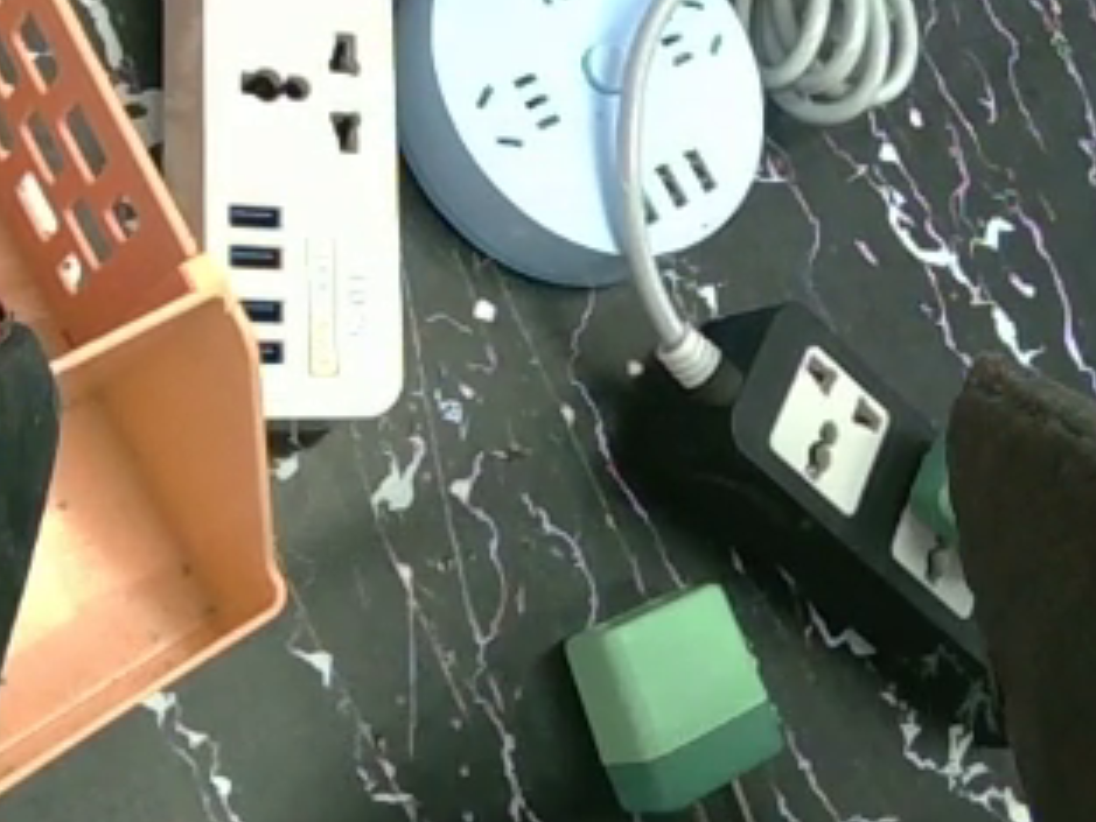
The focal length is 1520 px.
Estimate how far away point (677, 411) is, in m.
0.404
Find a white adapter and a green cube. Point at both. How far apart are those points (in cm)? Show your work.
White adapter: pixel (274, 96), depth ≈ 36.2 cm
Green cube: pixel (667, 680), depth ≈ 37.2 cm
Gap across the image ≈ 17.2 cm
Depth gap = 37.2 − 36.2 = 1.0 cm
Total distance = √(gap across the image² + depth gap²) = √(17.2² + 1.0²) = 17.2 cm
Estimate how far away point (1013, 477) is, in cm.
13.0
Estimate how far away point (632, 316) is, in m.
0.434
